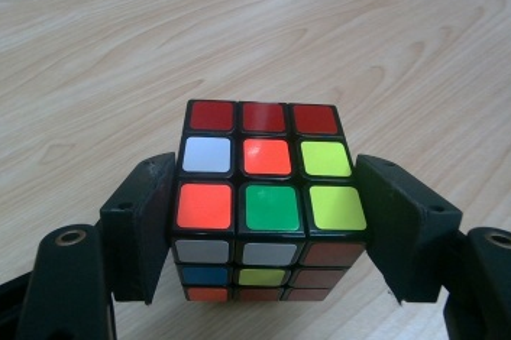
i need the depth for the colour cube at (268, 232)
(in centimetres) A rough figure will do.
The colour cube at (268, 232) sits 9 centimetres from the camera.

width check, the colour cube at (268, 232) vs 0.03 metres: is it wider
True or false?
true

